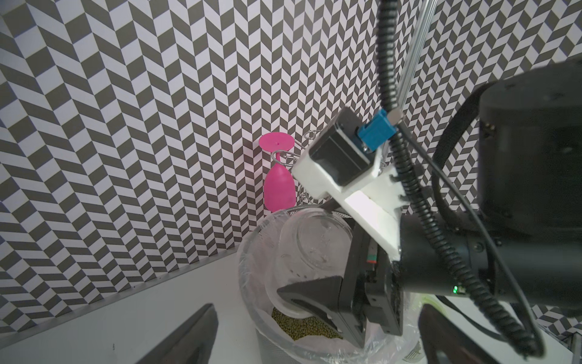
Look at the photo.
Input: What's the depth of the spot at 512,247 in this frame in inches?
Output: around 4.5 in
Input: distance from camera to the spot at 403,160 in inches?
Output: around 4.7 in
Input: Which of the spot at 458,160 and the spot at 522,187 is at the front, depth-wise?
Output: the spot at 522,187
